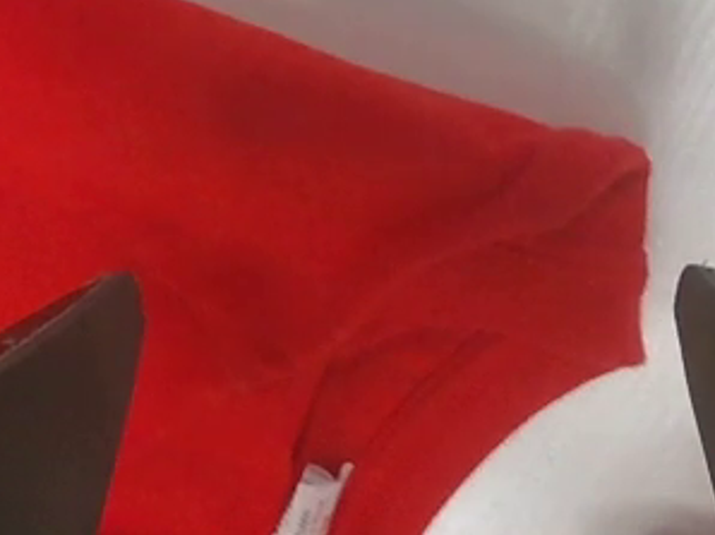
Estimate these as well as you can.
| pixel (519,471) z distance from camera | 0.237m |
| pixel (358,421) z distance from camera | 0.225m |
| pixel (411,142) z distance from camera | 0.181m |
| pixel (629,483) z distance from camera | 0.233m |
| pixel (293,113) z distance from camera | 0.182m |
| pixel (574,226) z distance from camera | 0.185m |
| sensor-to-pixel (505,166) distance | 0.179m |
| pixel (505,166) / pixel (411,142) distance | 0.019m |
